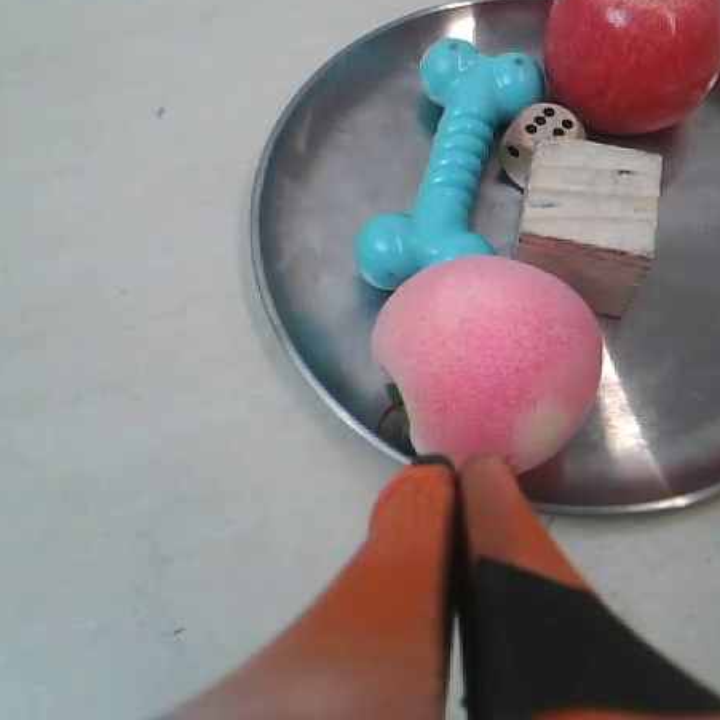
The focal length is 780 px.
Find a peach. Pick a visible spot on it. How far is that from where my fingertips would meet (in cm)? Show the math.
Where the fingertips would meet: pixel (463, 511), depth ≈ 12.0 cm
Peach: pixel (489, 344), depth ≈ 24.1 cm
Forward = object depth - fingertip depth = 24.1 - 12.0 = 12.1 cm
Right of the fingertips ≈ 1.0 cm
Down from the fingertips ≈ -1.9 cm
Total distance = √(forward² + right² + down²) = √(12.1² + 1.0² + (-1.9)²) = 12.3 cm
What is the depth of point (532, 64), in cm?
36.6
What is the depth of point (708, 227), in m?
0.355
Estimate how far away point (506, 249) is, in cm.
34.5
